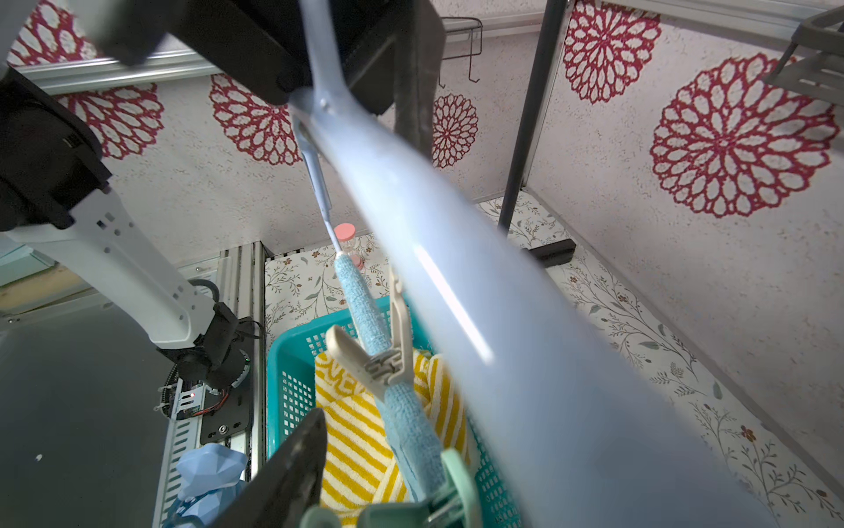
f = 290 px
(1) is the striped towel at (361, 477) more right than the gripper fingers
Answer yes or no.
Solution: no
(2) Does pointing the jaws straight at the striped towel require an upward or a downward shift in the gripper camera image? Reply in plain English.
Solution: Camera frame says down.
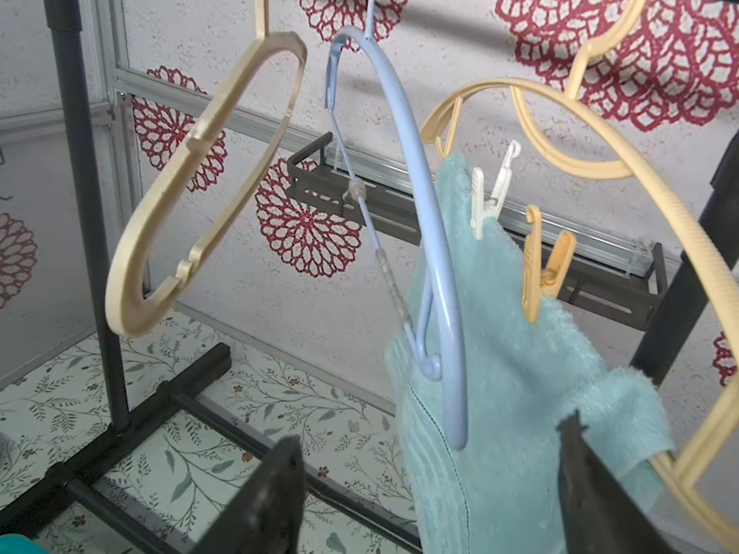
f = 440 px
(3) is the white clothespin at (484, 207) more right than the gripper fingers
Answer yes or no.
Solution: yes
